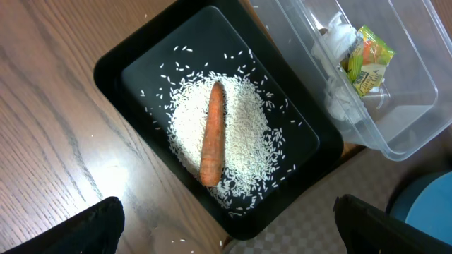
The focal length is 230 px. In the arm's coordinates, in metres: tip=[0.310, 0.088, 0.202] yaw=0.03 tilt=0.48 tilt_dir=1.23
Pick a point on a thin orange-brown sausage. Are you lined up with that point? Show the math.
Thin orange-brown sausage: at (211, 134)
Where the gripper would land: (197, 151)
Gap right in the image ≈ 0.016 m
Gap up in the image ≈ 0.023 m
Image right, in the arm's axes = (cos(yaw), sin(yaw)) = (cos(0.03), sin(0.03)) = (1.000, 0.030)
Image up, in the arm's axes = (-sin(yaw), cos(yaw)) = (-0.030, 1.000)
Move = gap right × image right + gap up × image up = 0.016 × (1.000, 0.030) + 0.023 × (-0.030, 1.000) = (0.015, 0.023) m
Goal = tip + move = (0.310, 0.088) + (0.015, 0.023) = (0.325, 0.111) m
Length of the move = √(0.015² + 0.023²) = 0.027 m
Lined up (within 0.02 m)? 0.027 ≥ 0.02, so no
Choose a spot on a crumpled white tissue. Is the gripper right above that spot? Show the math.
Crumpled white tissue: at (339, 106)
Where the gripper would land: (197, 151)
Gap right in the image ≈ 0.168 m
Gap up in the image ≈ 0.058 m
Image right, in the arm's axes = (cos(yaw), sin(yaw)) = (cos(0.03), sin(0.03)) = (1.000, 0.030)
Image up, in the arm's axes = (-sin(yaw), cos(yaw)) = (-0.030, 1.000)
Move = gap right × image right + gap up × image up = 0.168 × (1.000, 0.030) + 0.058 × (-0.030, 1.000) = (0.166, 0.063) m
Goal = tip + move = (0.310, 0.088) + (0.166, 0.063) = (0.476, 0.151) m
Length of the move = √(0.166² + 0.063²) = 0.178 m
Lined up (within 0.02 m)? 0.178 ≥ 0.02, so no
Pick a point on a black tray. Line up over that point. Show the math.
Black tray: at (113, 63)
Where the gripper would land: (197, 151)
Gap right in the image ≈ -0.098 m
Gap up in the image ≈ 0.104 m
Image right, in the arm's axes = (cos(yaw), sin(yaw)) = (cos(0.03), sin(0.03)) = (1.000, 0.030)
Image up, in the arm's axes = (-sin(yaw), cos(yaw)) = (-0.030, 1.000)
Move = gap right × image right + gap up × image up = -0.098 × (1.000, 0.030) + 0.104 × (-0.030, 1.000) = (-0.101, 0.101) m
Goal = tip + move = (0.310, 0.088) + (-0.101, 0.101) = (0.209, 0.189) m
Length of the move = √((-0.101)² + 0.101²) = 0.143 m
Lined up before moving (within 0.02 m)? 0.143 ≥ 0.02, so no
